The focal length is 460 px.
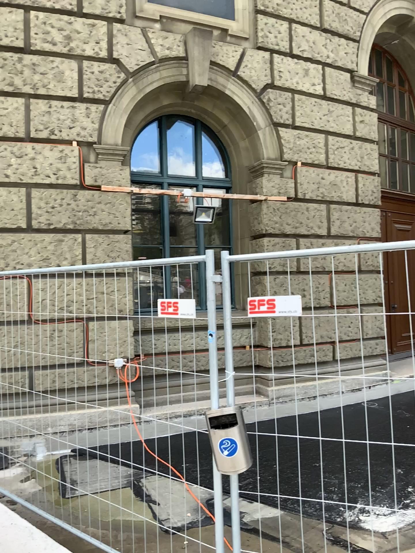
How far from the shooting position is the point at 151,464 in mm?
4297

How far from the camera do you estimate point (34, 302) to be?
3.44 metres

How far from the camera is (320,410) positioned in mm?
2201

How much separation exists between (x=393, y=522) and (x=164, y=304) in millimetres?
2028

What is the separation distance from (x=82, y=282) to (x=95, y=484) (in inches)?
81.4

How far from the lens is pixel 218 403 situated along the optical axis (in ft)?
7.60

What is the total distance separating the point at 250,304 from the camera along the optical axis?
7.69 ft

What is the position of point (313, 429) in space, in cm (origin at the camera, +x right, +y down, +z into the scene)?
(51, 75, 224)

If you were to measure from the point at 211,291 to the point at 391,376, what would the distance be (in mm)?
927

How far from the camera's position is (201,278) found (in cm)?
238

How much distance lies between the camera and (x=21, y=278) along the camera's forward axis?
3475mm

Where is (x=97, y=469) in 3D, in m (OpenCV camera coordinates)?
(-1.02, 1.77, 4.22)

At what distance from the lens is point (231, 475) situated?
88.1 inches

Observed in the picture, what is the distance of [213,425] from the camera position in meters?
2.17

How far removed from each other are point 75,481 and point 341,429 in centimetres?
294

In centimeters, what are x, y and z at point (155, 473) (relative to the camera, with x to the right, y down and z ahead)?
(-48, 182, 423)
